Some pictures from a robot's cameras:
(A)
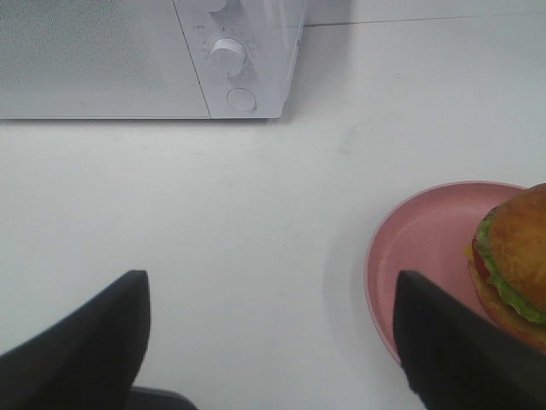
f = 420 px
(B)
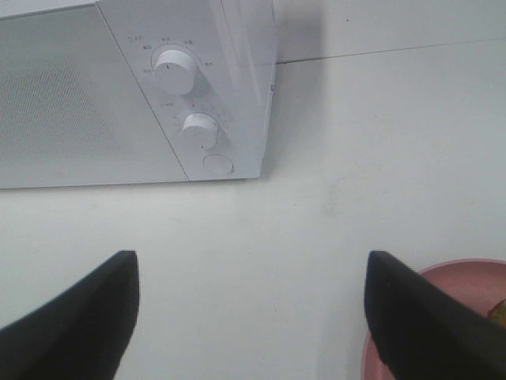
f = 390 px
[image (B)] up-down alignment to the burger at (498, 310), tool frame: Down 5 in.
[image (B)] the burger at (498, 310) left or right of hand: Right.
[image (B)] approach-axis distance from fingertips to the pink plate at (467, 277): 8 in.
